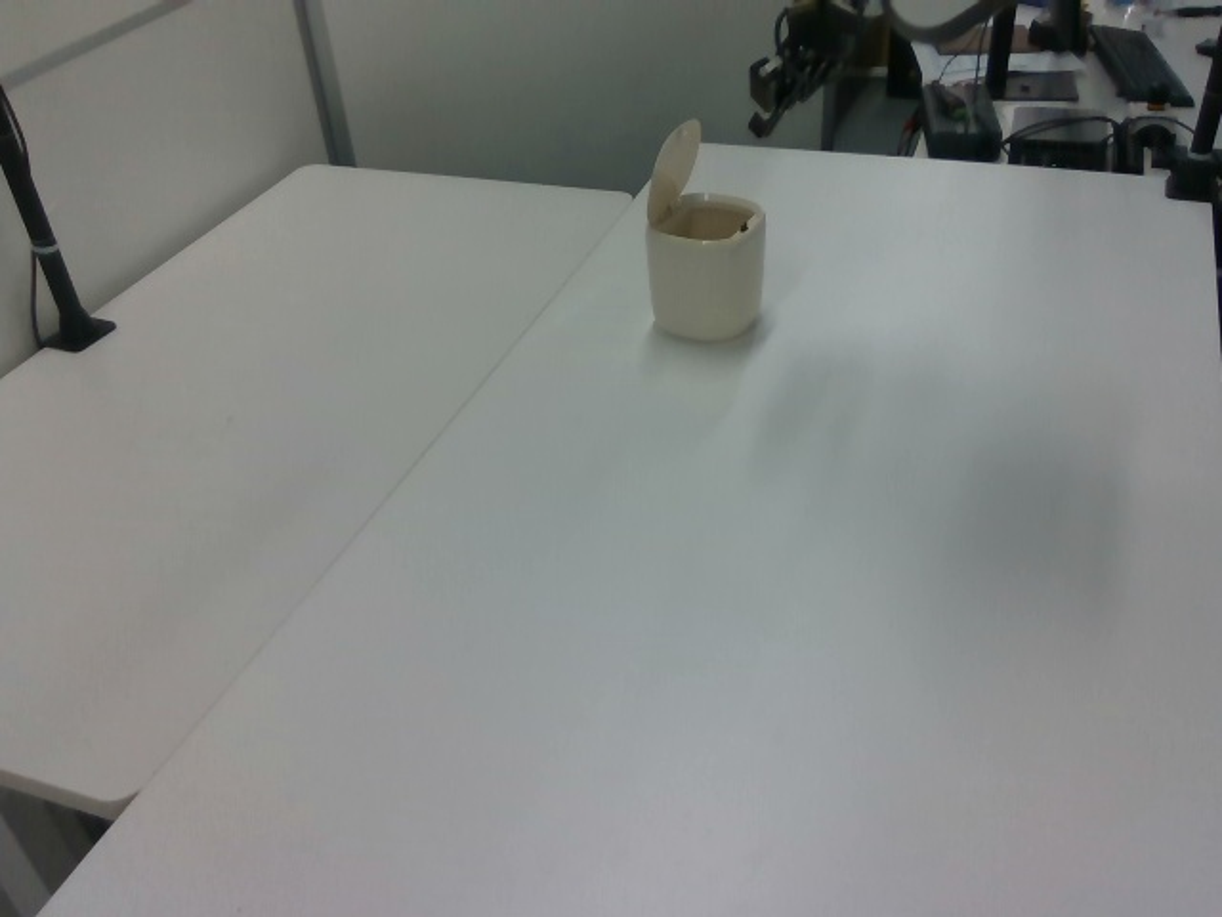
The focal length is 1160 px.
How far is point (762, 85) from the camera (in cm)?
114.8
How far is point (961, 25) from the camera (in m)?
0.952
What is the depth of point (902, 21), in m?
0.969
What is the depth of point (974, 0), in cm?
93.1
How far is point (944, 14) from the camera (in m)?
0.944
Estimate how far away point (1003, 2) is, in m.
0.928
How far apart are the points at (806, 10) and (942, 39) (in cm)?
18.4
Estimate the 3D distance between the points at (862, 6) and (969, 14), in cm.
16.1
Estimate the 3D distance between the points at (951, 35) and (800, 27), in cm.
19.7
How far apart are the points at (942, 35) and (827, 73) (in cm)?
25.9
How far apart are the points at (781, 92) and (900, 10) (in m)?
0.237
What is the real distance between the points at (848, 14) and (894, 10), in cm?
15.7
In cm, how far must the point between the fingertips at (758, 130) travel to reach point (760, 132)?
1.5
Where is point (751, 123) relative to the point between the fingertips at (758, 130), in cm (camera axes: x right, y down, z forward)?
-1.0, -0.3, -1.8
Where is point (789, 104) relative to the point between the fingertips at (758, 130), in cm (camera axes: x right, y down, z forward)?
2.7, -1.8, -3.6
